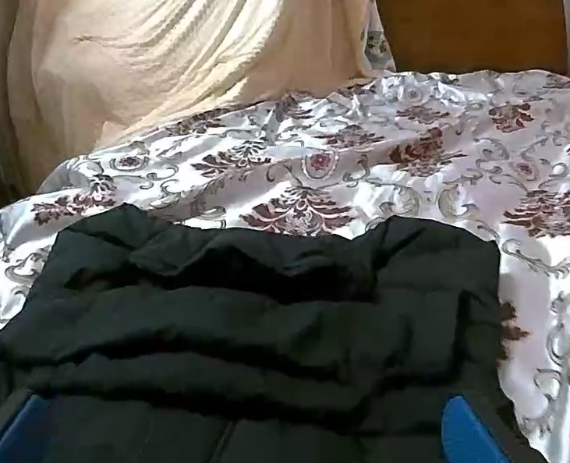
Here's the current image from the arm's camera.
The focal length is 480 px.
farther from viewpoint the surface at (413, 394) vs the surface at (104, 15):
The surface at (104, 15)
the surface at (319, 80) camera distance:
147.6 cm
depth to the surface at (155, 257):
46.4 cm
